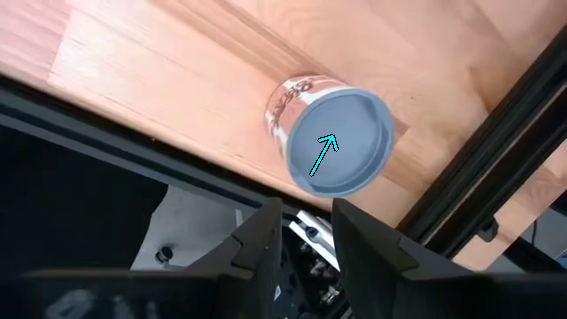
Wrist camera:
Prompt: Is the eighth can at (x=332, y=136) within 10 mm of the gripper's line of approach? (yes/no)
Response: No

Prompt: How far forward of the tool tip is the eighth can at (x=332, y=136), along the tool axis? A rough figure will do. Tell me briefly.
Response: Looks like 50 mm.

